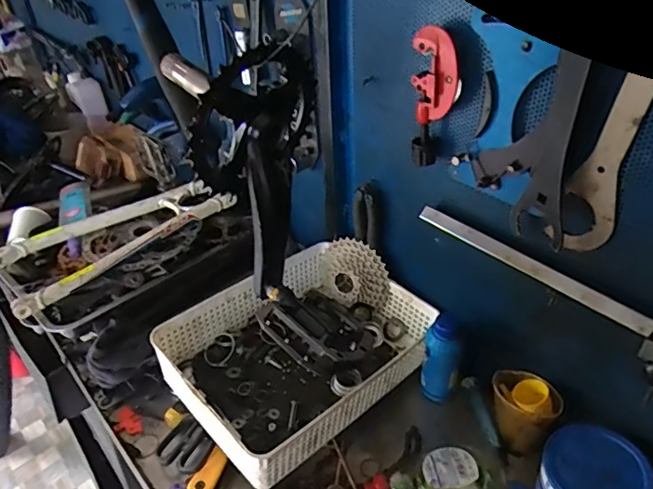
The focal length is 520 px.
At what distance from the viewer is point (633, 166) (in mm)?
462

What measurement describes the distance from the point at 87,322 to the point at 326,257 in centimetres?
36.5

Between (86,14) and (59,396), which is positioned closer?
(59,396)

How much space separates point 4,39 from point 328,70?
4.324 ft

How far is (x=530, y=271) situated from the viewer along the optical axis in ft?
1.84

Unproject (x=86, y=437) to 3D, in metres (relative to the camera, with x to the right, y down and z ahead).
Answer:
(-0.594, 0.477, 1.296)

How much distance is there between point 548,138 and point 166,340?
52.5cm

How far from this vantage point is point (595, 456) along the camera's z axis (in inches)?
22.07

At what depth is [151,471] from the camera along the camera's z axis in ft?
2.23

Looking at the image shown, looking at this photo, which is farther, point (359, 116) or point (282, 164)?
point (359, 116)

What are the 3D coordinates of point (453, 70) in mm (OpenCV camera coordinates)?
(129, -177, 531)

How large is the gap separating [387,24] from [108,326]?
21.91 inches

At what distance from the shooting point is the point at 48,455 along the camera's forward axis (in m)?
1.63

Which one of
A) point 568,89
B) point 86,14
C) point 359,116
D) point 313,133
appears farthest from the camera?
point 86,14

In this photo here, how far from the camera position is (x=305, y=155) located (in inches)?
32.05

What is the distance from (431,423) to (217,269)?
450 millimetres

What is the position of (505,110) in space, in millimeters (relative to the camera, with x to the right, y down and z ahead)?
(177, -133, 518)

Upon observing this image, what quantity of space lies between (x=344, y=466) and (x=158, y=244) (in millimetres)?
457

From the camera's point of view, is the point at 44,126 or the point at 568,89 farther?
the point at 44,126

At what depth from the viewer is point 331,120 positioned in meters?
0.73

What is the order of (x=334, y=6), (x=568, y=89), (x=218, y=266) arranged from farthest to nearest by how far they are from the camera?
(x=218, y=266) > (x=334, y=6) > (x=568, y=89)

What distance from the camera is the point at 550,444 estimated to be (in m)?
0.58

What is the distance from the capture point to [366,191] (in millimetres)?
735
